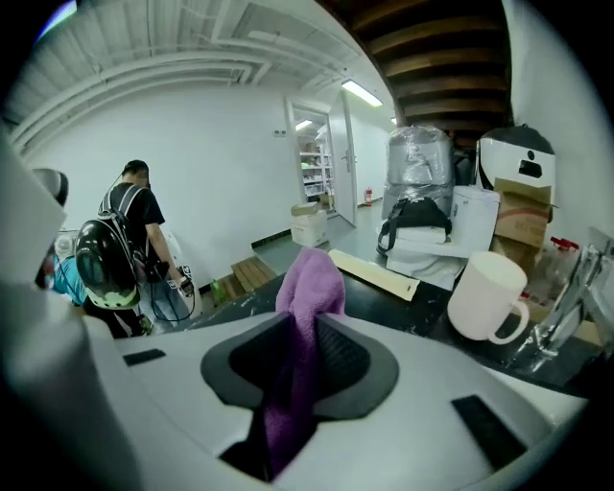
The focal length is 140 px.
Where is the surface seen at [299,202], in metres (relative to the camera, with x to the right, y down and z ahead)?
(-0.069, -0.617, 2.238)

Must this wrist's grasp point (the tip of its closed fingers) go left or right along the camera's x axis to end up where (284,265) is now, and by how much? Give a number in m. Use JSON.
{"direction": "left", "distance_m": 0.200}

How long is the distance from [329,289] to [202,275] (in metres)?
2.00

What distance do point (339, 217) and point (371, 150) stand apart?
2105 mm

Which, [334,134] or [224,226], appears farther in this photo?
[334,134]

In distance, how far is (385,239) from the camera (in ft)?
2.53

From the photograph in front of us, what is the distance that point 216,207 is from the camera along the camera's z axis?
152.5cm

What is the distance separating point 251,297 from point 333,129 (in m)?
2.82

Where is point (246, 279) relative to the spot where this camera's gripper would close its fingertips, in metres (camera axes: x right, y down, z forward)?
(-0.627, 0.359, 1.387)

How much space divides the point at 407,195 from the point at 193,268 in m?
2.29

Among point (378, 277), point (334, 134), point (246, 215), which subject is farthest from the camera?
point (334, 134)

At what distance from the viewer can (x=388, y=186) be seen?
104.8cm

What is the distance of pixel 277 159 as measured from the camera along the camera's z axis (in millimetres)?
1838

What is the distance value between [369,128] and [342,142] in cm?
197.5

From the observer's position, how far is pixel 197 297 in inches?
50.13

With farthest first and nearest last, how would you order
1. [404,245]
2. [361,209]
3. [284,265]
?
[361,209] > [284,265] > [404,245]

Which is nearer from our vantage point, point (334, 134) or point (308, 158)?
point (334, 134)

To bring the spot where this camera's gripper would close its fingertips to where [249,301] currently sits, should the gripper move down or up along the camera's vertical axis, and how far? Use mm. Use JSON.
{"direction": "down", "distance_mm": 61}

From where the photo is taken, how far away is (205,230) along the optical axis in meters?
1.51

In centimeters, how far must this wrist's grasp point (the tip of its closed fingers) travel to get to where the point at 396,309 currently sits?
17.2

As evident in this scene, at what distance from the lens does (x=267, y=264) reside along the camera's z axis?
1595 mm

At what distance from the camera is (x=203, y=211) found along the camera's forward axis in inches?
57.00

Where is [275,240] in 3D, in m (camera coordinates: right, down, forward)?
(-0.420, -0.024, 2.117)

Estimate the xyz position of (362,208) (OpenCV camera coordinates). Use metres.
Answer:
(1.324, -0.761, 3.133)

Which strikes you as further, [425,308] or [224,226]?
[224,226]

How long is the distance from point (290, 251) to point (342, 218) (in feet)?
4.62

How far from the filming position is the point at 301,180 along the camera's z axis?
2.16m
